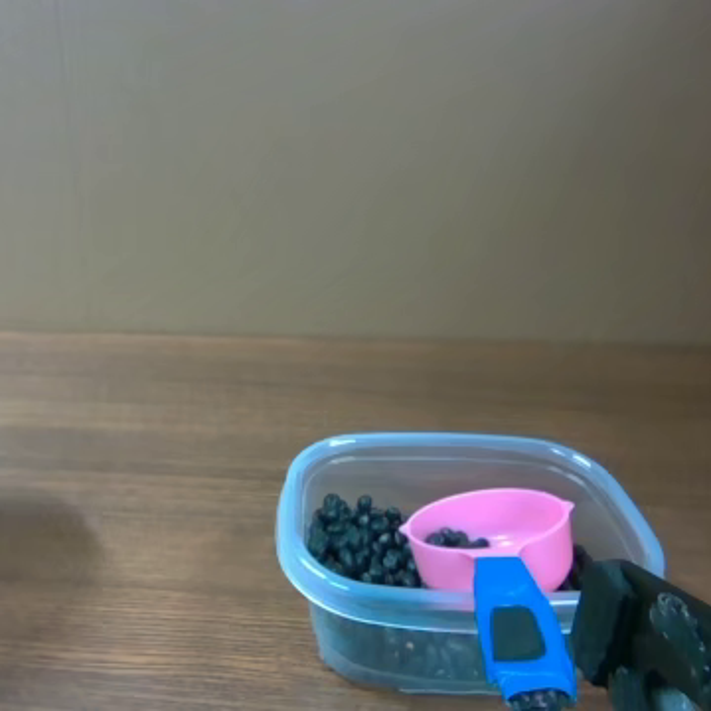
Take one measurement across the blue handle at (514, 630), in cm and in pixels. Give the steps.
Actual span: about 2.6 cm
Opposite edges: (481, 638), (558, 622)
Span in pixels = sqrt((558 - 481)^2 + (638 - 622)^2) = 79 px
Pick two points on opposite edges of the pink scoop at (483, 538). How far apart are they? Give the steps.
Actual span: about 7.1 cm
Opposite edges: (409, 537), (571, 540)
Span in pixels = sqrt((571 - 409)^2 + (540 - 537)^2) = 162 px
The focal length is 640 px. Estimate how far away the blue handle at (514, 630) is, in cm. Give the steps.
Distance = focal length * actual span / span in pixels = 640 * 2.6 / 79 = 21.1 cm
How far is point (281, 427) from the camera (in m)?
0.486
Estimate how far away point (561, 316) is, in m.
0.620
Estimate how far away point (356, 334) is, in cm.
63.7
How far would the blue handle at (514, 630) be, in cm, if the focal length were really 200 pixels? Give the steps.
Distance = focal length * actual span / span in pixels = 200 * 2.6 / 79 = 6.6 cm
